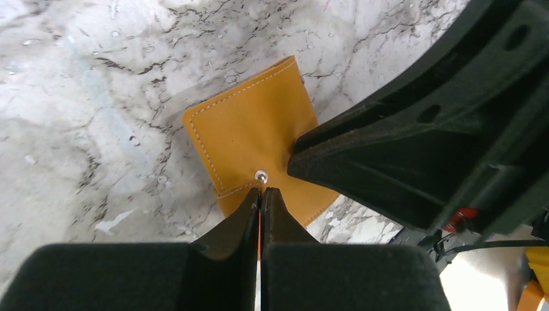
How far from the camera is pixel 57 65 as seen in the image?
0.114 meters

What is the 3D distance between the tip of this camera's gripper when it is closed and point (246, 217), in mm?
50

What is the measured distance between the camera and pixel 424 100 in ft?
0.364

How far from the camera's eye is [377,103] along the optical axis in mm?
140

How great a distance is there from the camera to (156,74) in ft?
0.444

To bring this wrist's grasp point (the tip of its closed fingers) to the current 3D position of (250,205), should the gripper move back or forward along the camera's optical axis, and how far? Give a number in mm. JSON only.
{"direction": "back", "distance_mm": 35}

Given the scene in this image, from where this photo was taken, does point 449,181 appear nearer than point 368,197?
Yes

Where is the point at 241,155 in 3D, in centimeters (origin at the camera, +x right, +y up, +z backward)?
(-1.9, 0.2, -15.2)

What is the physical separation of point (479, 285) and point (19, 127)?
2.088 feet

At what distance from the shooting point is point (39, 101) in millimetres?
114

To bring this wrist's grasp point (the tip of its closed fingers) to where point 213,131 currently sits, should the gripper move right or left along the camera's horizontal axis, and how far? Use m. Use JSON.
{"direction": "left", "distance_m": 0.024}

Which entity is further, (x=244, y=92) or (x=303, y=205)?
(x=303, y=205)

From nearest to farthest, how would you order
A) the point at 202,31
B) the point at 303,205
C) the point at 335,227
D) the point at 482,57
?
the point at 482,57, the point at 202,31, the point at 303,205, the point at 335,227

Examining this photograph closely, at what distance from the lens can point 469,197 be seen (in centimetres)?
11.7

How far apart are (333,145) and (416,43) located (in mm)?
164

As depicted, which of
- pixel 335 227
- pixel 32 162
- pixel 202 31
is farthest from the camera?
pixel 335 227

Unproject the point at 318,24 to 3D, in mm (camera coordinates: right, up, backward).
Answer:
(27, 87, -180)

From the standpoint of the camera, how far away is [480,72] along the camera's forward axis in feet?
0.302

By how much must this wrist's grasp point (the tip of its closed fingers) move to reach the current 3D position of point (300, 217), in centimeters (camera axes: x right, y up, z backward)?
(2.3, -2.0, -3.7)

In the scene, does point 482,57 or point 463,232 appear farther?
point 463,232

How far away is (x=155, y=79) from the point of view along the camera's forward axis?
5.34 inches

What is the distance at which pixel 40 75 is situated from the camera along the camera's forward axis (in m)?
0.112

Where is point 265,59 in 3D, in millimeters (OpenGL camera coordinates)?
(-7, 58, -165)

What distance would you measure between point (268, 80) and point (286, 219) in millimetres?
83

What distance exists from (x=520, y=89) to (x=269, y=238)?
91mm

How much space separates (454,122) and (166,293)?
0.105 m
